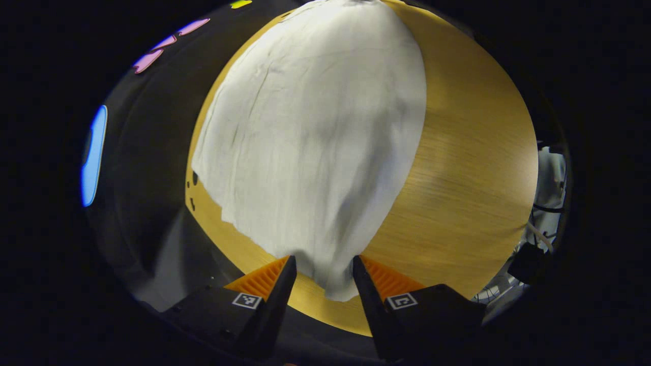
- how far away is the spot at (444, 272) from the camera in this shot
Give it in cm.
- 10.0 centimeters.
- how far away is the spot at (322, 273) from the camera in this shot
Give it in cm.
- 15.4 centimeters.
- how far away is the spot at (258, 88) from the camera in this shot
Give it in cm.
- 19.1 centimeters.
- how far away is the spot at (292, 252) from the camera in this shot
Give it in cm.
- 17.5 centimeters.
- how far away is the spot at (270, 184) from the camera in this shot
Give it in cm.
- 18.5 centimeters.
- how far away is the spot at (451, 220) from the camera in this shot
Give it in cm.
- 10.2 centimeters.
